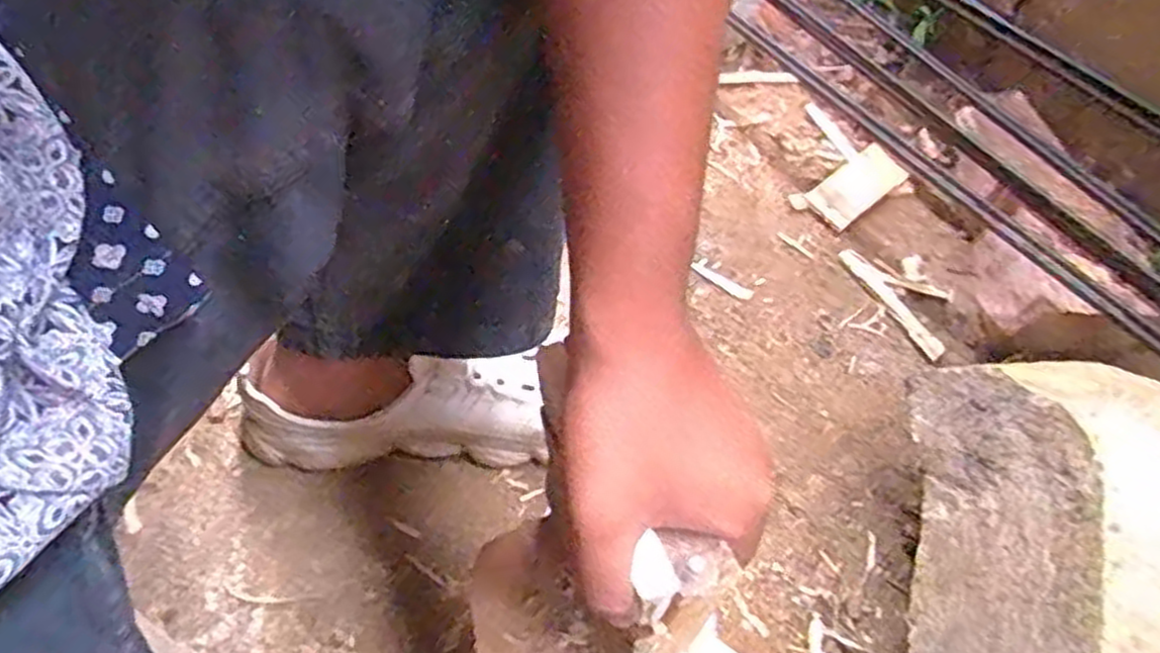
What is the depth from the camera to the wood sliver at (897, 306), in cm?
72.4
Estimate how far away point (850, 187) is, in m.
0.799
